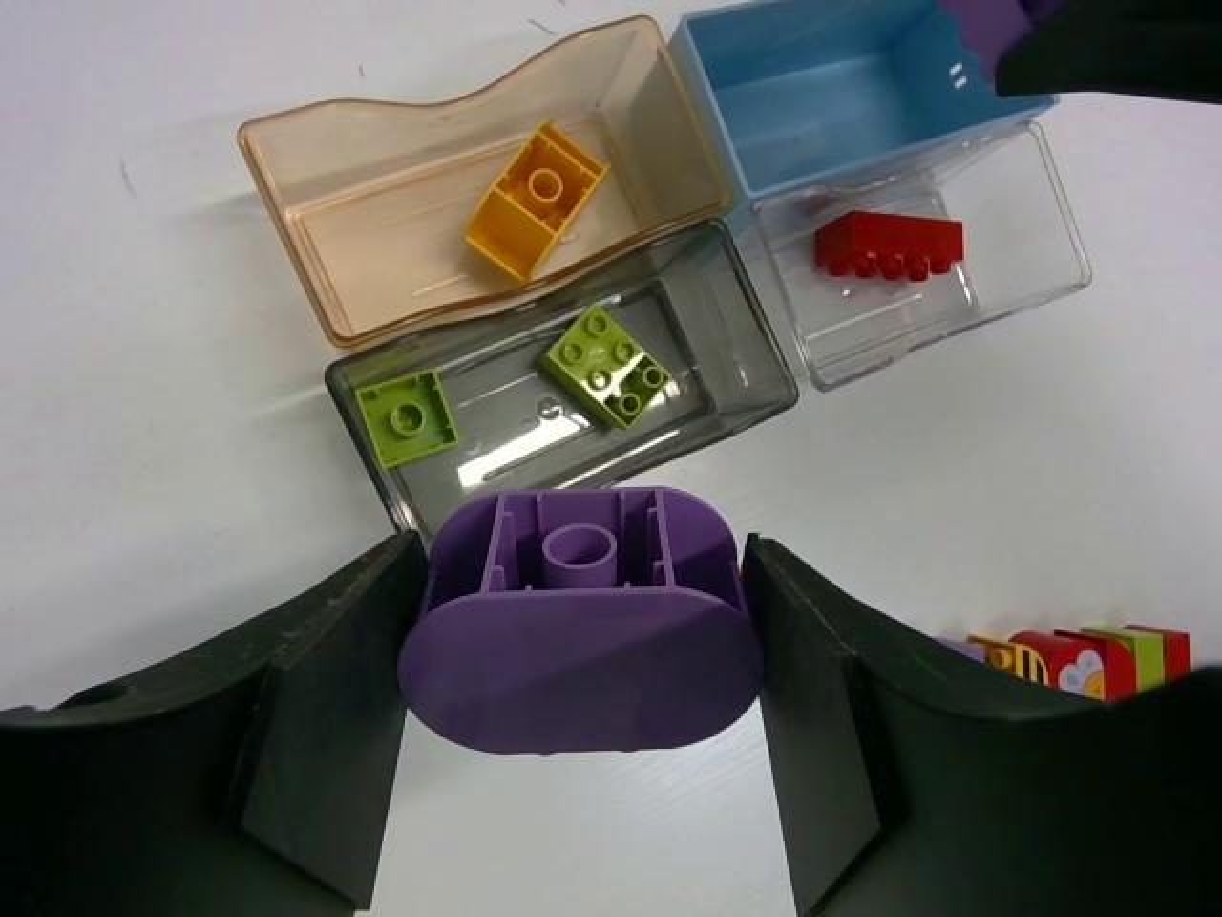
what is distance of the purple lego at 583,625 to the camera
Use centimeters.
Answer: 11.7 cm.
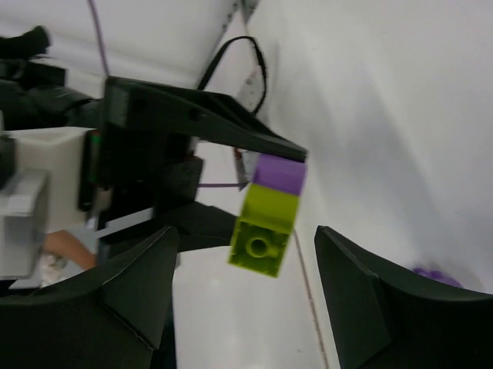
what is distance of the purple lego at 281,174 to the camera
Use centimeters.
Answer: 18.4 cm.
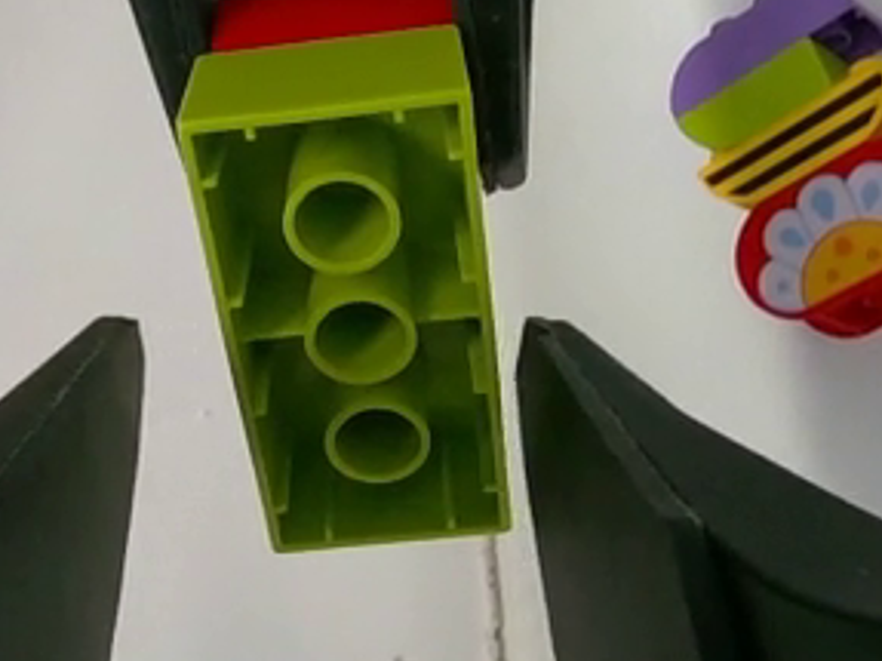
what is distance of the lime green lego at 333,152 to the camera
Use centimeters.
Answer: 13.1 cm.
